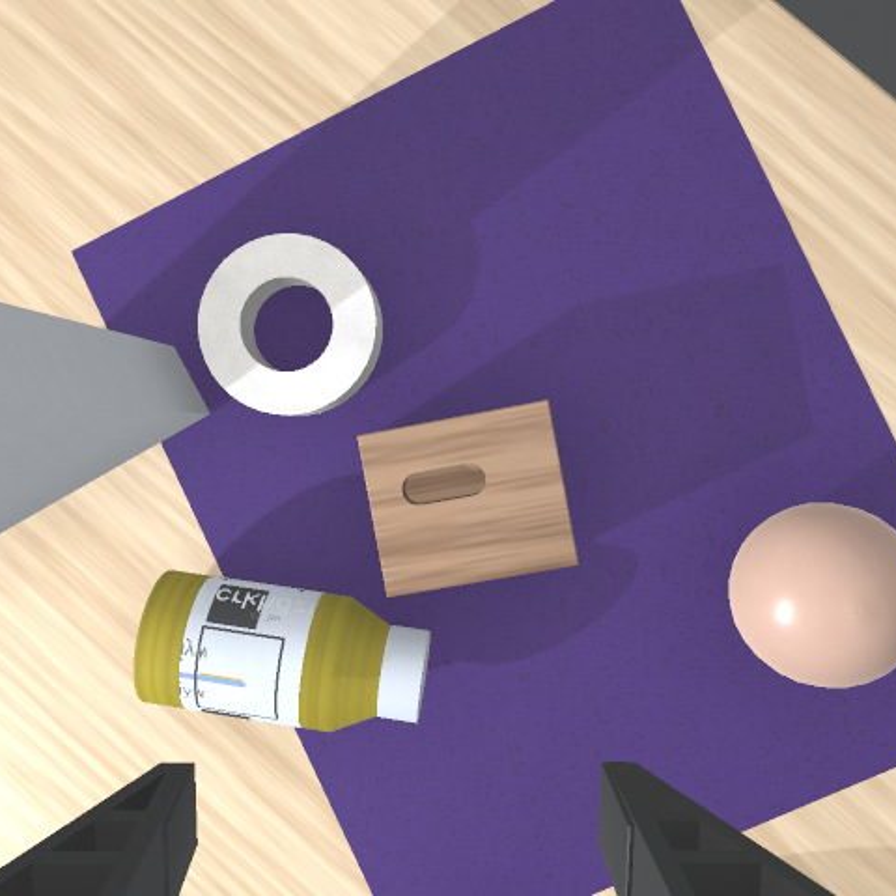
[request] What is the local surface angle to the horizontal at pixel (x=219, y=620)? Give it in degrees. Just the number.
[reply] 34
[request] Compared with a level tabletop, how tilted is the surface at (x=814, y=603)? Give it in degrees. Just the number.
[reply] 23
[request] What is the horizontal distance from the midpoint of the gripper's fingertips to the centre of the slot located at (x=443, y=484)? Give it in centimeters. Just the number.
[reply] 4
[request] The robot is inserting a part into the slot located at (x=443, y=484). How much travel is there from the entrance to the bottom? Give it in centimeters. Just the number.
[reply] 1
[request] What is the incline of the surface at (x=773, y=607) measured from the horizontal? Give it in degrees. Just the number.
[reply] 48
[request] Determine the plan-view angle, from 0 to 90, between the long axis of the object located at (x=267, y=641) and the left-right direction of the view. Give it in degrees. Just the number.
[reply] 8
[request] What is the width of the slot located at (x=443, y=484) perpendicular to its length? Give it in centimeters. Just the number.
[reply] 1
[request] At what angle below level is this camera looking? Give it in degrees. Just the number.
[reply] 87
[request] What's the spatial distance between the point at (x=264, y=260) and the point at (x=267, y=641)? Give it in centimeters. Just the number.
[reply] 13
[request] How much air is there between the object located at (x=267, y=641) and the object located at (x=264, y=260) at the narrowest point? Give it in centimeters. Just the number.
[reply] 6
